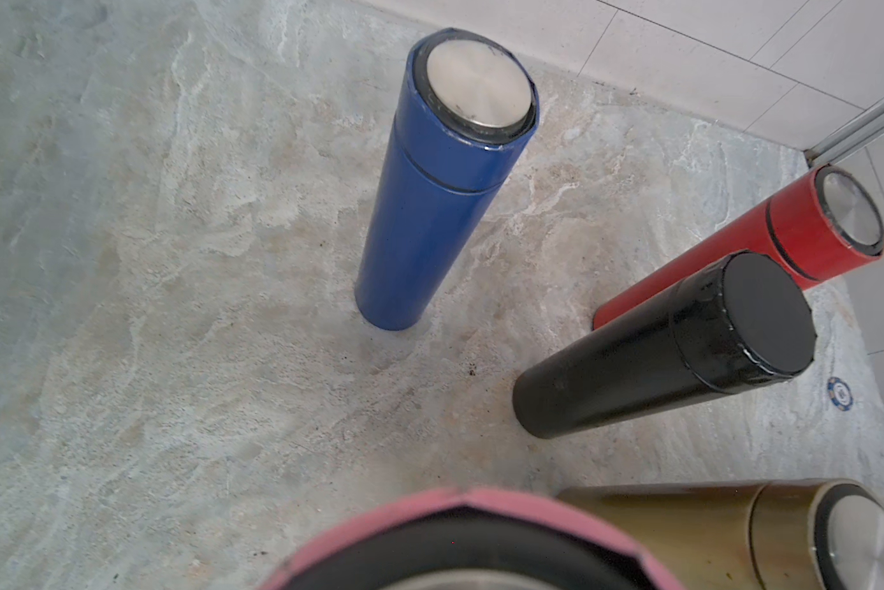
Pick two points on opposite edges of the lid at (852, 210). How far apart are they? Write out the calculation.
Real span: about 5.8 cm
Endpoints: (820, 170), (881, 248)
Span in pixels = sqrt((881 - 820)^2 + (248 - 170)^2) = 99 px
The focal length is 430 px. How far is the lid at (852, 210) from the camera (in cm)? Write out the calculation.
Depth = focal length * real span / span in pixels = 430 * 5.8 / 99 = 25.2 cm
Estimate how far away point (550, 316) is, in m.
0.43
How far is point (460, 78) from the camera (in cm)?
18.6
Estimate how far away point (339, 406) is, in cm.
34.2
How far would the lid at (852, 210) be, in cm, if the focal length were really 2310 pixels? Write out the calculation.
Depth = focal length * real span / span in pixels = 2310 * 5.8 / 99 = 135.3 cm
